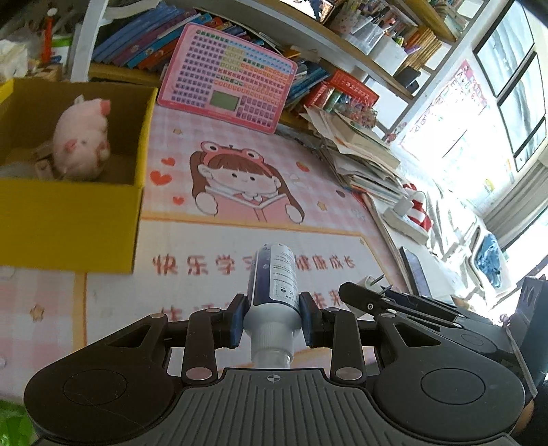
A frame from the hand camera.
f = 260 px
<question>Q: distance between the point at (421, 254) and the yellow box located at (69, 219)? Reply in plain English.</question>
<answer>A straight line from the point at (421, 254) to the yellow box located at (69, 219) would be 29.4 in long.</answer>
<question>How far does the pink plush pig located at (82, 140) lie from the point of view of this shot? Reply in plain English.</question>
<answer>Seen from the camera, the pink plush pig located at (82, 140) lies at a depth of 7.5 in.</answer>
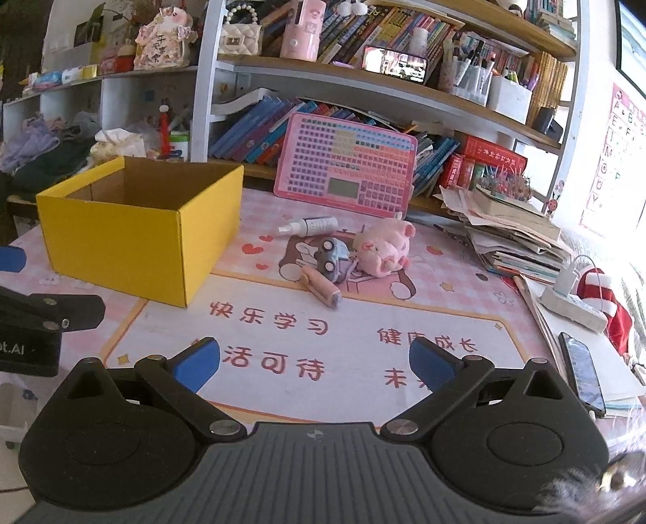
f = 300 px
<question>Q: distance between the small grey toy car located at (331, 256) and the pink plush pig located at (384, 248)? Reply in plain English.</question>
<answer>A straight line from the small grey toy car located at (331, 256) to the pink plush pig located at (384, 248) would be 3.5 in long.</answer>
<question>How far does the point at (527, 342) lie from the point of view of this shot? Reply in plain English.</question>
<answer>Seen from the camera, the point at (527, 342) lies at a depth of 14.5 in.</answer>
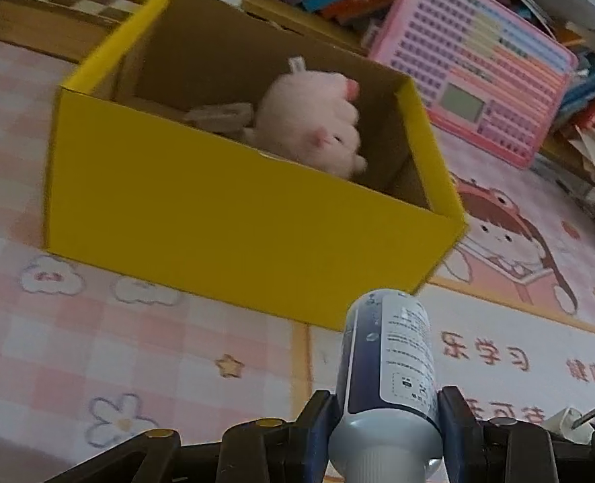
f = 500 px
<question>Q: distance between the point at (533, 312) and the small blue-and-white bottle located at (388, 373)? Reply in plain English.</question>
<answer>A straight line from the point at (533, 312) to the small blue-and-white bottle located at (388, 373) would be 16.2 in long.</answer>
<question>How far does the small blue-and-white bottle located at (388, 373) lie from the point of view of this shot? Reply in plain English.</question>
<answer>Seen from the camera, the small blue-and-white bottle located at (388, 373) lies at a depth of 5.1 in.</answer>
